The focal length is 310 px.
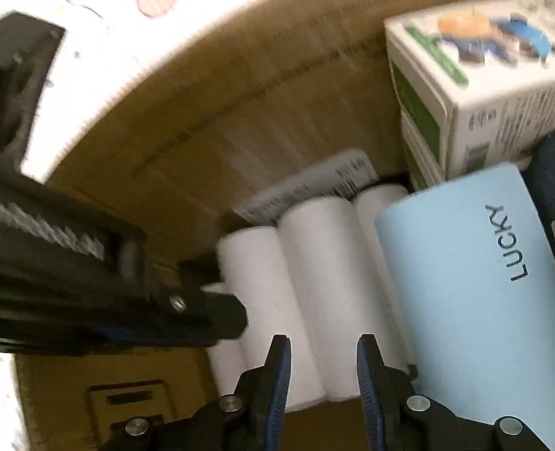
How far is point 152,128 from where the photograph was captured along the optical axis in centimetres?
14.6

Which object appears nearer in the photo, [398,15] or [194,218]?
[398,15]

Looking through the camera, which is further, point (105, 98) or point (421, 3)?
point (105, 98)

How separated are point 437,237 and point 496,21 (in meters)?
0.102

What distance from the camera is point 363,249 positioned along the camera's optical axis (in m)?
0.181

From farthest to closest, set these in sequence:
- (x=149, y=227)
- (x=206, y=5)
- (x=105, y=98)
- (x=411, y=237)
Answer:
(x=105, y=98), (x=206, y=5), (x=149, y=227), (x=411, y=237)

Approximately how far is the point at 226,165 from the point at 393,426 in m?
0.153

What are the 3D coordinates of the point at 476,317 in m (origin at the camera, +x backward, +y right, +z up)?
(-0.091, 0.070, -0.031)

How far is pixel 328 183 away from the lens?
202mm

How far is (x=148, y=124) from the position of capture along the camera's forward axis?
5.63 inches

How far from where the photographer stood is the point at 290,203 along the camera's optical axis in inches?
8.45

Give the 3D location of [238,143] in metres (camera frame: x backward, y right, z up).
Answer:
(-0.165, -0.021, 0.044)

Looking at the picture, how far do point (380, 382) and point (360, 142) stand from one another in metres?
0.135

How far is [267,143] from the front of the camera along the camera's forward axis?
6.61 inches

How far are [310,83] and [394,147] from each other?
73 mm

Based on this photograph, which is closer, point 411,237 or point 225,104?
point 411,237

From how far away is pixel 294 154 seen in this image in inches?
7.00

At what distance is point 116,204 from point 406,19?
0.189 meters

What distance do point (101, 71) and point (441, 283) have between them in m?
0.472

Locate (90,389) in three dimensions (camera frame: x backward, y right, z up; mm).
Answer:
(-138, -110, -87)

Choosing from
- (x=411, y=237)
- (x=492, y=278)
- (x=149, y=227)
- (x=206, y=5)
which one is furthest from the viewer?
(x=206, y=5)

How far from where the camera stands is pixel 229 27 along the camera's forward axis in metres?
0.112

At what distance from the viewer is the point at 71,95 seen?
0.367m
